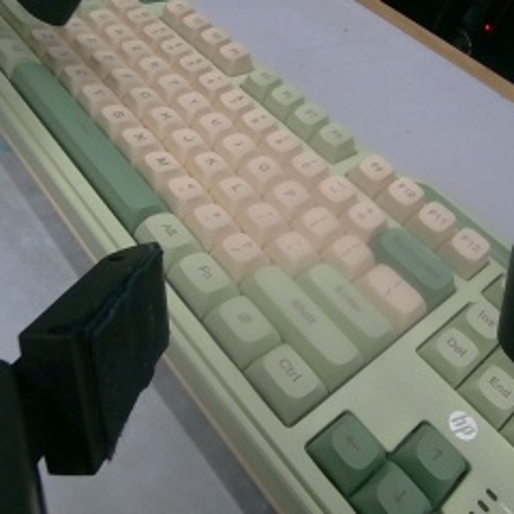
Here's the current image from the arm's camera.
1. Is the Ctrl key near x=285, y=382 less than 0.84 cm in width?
no
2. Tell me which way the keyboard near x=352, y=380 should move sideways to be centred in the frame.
left
